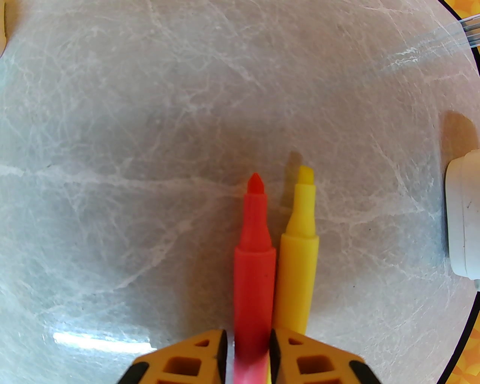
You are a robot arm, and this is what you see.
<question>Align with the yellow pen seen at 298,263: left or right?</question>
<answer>Right</answer>
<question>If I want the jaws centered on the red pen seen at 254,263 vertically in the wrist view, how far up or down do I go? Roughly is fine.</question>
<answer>Up: 3 centimeters</answer>
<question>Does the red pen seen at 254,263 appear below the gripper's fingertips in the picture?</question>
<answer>No</answer>
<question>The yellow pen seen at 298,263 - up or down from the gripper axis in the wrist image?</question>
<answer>Up</answer>
